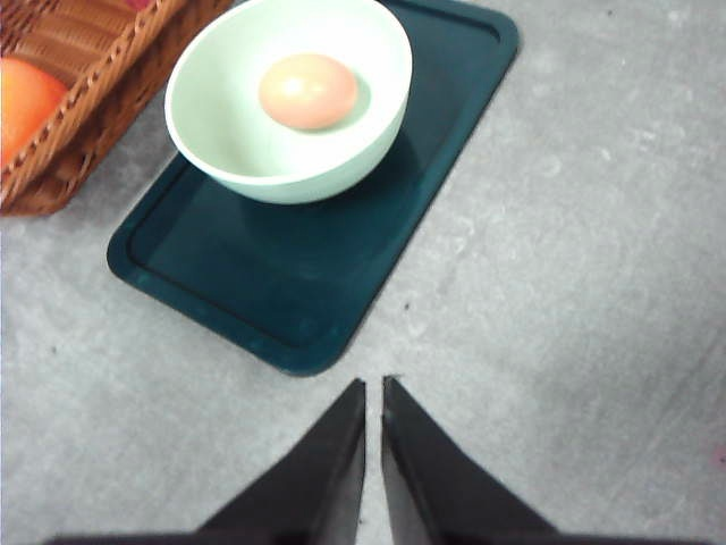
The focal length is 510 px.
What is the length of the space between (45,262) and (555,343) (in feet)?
1.002

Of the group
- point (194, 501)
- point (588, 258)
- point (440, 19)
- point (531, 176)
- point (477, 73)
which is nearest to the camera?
point (194, 501)

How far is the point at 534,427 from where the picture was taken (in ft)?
0.802

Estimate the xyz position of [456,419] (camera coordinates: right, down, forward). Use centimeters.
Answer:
(4.1, 7.2, 25.1)

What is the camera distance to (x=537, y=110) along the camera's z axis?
0.316m

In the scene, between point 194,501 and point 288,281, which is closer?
point 194,501

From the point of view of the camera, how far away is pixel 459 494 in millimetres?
75

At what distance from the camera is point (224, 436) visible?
0.263 m

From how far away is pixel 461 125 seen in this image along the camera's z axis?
0.312m

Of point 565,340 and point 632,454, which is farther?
point 565,340

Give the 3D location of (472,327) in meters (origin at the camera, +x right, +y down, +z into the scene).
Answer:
(0.052, 0.029, 0.268)

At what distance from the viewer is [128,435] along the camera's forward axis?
27.0 centimetres

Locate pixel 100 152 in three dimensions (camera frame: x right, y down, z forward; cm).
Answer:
(-18.1, -7.9, 34.3)

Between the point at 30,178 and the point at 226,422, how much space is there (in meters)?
0.167

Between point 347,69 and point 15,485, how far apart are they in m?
0.291

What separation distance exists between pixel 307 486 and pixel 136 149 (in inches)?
13.08

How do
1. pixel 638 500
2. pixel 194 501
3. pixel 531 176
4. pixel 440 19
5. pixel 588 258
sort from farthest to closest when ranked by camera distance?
pixel 440 19 → pixel 531 176 → pixel 588 258 → pixel 194 501 → pixel 638 500

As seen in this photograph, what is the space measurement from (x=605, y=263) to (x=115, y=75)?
29.3 centimetres

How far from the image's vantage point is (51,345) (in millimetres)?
298

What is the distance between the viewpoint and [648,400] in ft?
0.794

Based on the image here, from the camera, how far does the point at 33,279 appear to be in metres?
0.318

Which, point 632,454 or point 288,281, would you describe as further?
point 288,281

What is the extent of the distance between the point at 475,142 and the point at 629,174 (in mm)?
88
